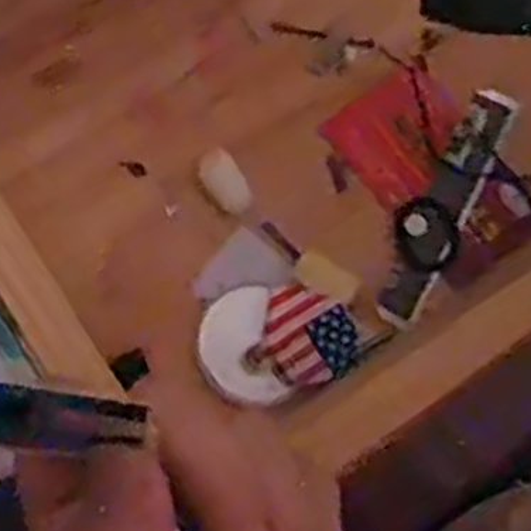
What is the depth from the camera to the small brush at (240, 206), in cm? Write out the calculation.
Edges: (200, 158), (349, 303)
Actual size parallel to the image plane ≈ 8.5 cm
Size in the image = √((349 − 200)² + (303 − 158)²) = 208 px
Focal length ≈ 940 px
Distance = focal length × actual size ÷ size in the image = 940 × 8.5 ÷ 208 = 38.4 cm
